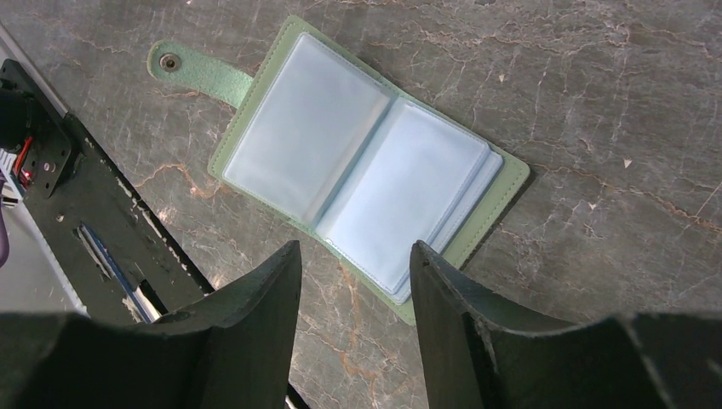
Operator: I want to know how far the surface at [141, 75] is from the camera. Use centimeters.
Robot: 33.1cm
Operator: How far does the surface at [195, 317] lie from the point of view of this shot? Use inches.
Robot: 2.9in
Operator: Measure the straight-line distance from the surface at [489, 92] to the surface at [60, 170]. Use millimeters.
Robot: 404mm
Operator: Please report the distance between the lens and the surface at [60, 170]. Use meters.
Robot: 0.363m
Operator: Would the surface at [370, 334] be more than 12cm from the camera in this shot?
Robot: Yes
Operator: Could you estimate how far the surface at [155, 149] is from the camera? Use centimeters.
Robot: 31.5cm
